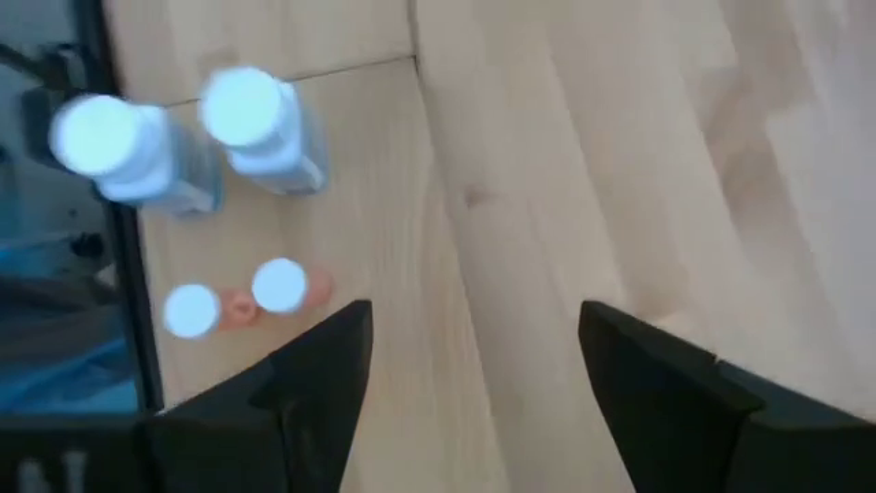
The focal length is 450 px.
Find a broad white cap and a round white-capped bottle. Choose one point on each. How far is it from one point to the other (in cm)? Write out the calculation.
Broad white cap: at (96, 130), depth ≈ 20.5 cm
Round white-capped bottle: at (256, 118), depth ≈ 20.7 cm
Offset across the image ≈ 7.5 cm
Depth offset = 20.7 - 20.5 = 0.2 cm
Distance = √(offset across the image² + depth offset²) = √(7.5² + 0.2²) = 7.5 cm
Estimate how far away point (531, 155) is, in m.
0.336
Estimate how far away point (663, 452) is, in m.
0.074
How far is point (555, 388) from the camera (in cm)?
31.6
